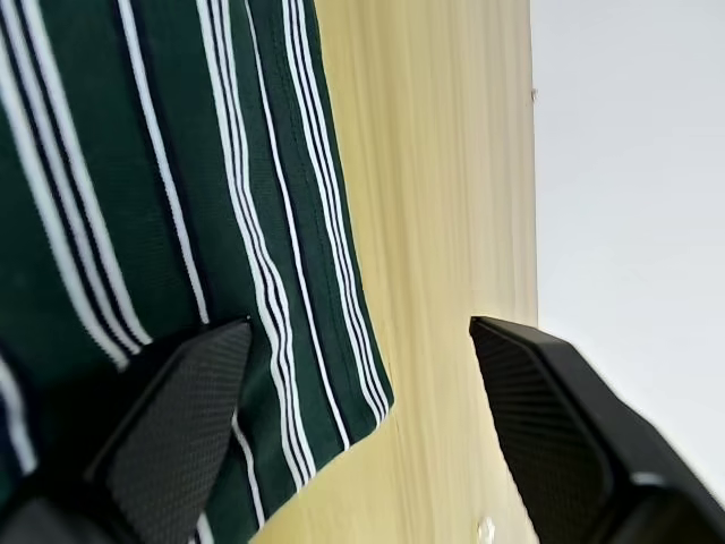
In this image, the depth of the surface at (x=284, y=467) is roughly 113 mm.
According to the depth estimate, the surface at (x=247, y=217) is 103 mm from the camera.
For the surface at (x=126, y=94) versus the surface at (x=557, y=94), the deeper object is the surface at (x=557, y=94).
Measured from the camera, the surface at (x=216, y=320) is 95 mm away.
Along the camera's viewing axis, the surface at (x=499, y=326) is 85 mm out.
